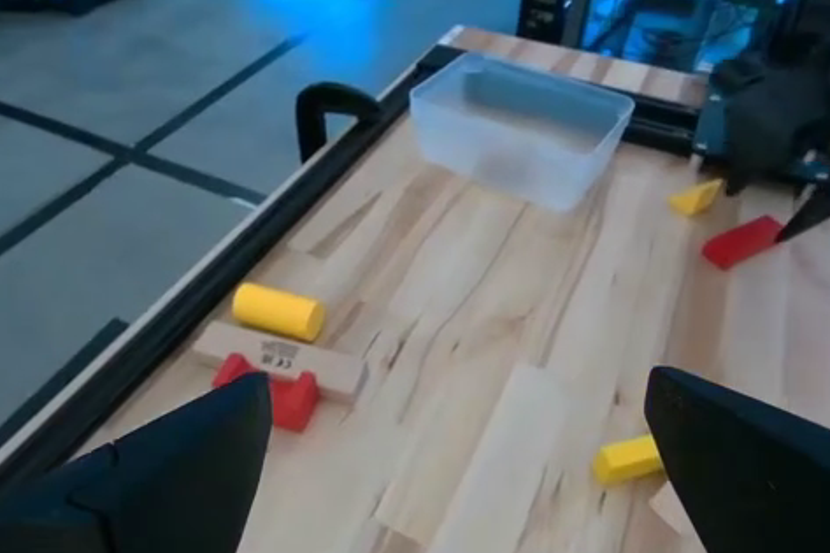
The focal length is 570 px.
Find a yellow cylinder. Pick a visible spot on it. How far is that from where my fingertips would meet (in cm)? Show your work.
Where the fingertips would meet: at (458, 396), depth ≈ 11.0 cm
Yellow cylinder: at (269, 309), depth ≈ 41.4 cm
Ahead = object depth - fingertip depth = 41.4 - 11.0 = 30.4 cm
Right of the fingertips ≈ -10.9 cm
Down from the fingertips ≈ -1.0 cm
Straight-line distance = √(ahead² + right² + down²) = √(30.4² + (-10.9)² + (-1.0)²) = 32.3 cm
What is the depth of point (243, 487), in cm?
9.3
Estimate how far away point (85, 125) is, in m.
2.194
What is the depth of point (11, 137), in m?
2.140
